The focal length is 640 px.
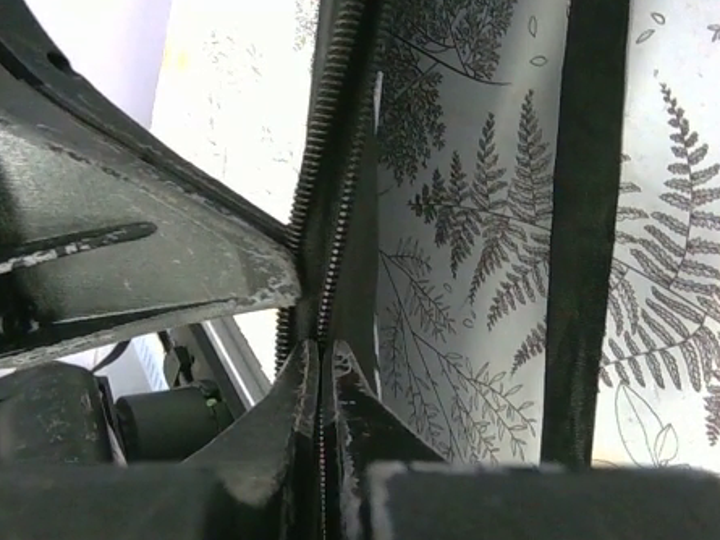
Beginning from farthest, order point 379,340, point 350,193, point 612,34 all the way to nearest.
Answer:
point 379,340
point 612,34
point 350,193

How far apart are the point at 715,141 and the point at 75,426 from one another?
31.7cm

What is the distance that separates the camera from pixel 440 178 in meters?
0.25

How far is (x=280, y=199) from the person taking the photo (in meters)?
0.36

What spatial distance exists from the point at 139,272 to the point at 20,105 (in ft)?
0.14

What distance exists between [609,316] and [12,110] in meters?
0.17

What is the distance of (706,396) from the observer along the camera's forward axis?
17.1 cm

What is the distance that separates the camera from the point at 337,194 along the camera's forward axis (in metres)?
0.14

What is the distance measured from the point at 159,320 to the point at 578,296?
12.7 centimetres

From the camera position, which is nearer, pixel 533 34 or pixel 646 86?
pixel 646 86

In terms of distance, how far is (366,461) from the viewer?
0.08 meters

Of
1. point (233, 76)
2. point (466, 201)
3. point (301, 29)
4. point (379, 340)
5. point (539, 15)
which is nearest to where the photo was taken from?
point (539, 15)

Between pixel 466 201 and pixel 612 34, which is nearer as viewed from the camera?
pixel 612 34

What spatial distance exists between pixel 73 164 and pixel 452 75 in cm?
15.5

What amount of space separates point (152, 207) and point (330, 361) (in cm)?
5.2

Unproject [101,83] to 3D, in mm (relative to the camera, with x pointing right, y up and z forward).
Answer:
(-231, 166, 552)

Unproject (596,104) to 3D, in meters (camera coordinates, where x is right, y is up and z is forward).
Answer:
(0.071, 0.050, 0.195)

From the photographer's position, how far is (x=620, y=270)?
0.19 meters

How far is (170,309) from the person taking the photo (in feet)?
0.48

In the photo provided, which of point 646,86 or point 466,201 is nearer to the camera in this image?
point 646,86

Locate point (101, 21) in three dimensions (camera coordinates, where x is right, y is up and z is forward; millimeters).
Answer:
(-218, 209, 522)

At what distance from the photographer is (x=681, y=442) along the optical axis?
0.18m

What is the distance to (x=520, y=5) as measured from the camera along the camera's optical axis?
218 millimetres
